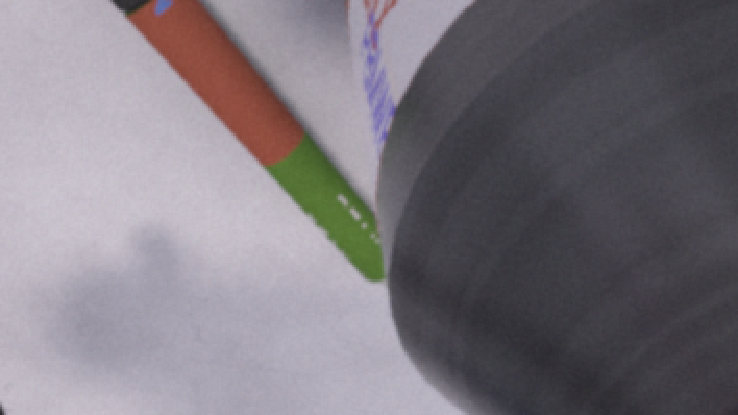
- camera distance difference point (71, 186) vs the marker seen at (232, 90): 0.023 metres
- range to the bottle seen at (728, 245): 0.040 metres
- depth gap point (111, 245) vs point (13, 113): 0.022 metres
- point-to-point distance the bottle seen at (728, 245)–the marker seen at (232, 90): 0.104 metres
- point (355, 305) range from camera: 0.182 metres
- farther of point (238, 96) and point (695, 144): point (238, 96)
- Euclidean distance point (345, 409) to point (355, 305): 0.047 metres
